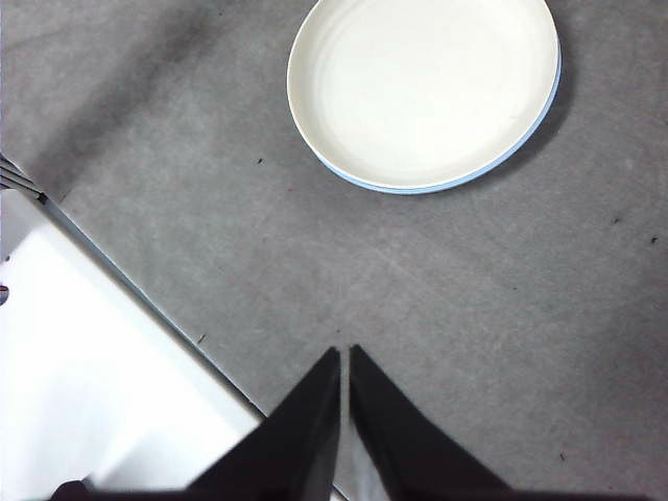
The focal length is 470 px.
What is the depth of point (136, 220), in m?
0.43
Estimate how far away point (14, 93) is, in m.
0.54
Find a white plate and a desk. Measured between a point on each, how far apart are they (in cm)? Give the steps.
White plate: pixel (422, 89), depth ≈ 37.7 cm
Desk: pixel (469, 304), depth ≈ 32.2 cm
Difference across the image ≈ 16.7 cm
Depth difference = 37.7 − 32.2 = 5.5 cm
Straight-line distance = √(difference across the image² + depth difference²) = √(16.7² + 5.5²) = 17.6 cm
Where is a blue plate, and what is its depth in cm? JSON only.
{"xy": [439, 188], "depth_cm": 33.6}
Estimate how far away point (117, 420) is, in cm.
37.2
